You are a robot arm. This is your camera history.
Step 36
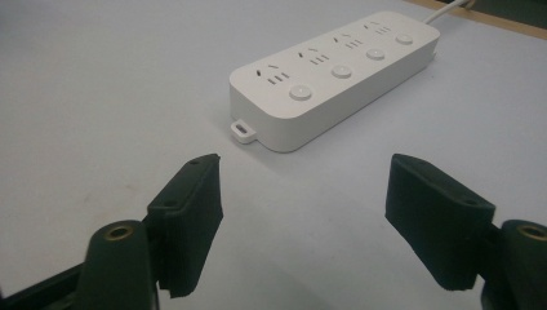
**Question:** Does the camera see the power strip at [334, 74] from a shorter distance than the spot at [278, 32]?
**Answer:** yes

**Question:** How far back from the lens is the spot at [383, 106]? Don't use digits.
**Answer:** twenty-three centimetres

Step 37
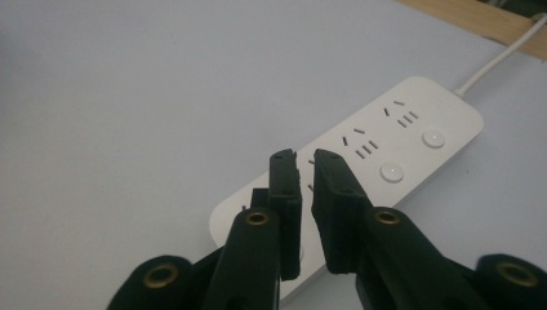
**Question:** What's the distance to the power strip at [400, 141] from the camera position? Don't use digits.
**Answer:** twenty centimetres

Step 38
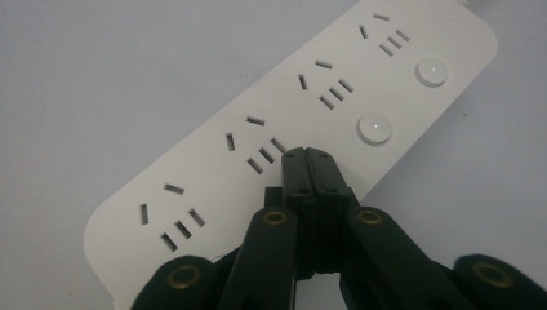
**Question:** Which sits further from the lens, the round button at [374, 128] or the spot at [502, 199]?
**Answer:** the spot at [502, 199]

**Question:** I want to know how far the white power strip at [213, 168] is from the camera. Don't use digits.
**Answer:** eleven centimetres

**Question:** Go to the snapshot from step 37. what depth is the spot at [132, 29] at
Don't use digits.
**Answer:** thirty-three centimetres

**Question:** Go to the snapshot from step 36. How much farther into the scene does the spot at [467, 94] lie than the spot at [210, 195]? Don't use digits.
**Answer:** sixteen centimetres

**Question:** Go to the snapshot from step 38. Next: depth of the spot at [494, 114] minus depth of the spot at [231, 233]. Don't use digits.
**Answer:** six centimetres

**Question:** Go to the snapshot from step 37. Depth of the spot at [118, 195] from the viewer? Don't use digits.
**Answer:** twenty-two centimetres

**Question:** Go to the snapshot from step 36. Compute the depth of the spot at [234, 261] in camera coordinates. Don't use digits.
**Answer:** fourteen centimetres

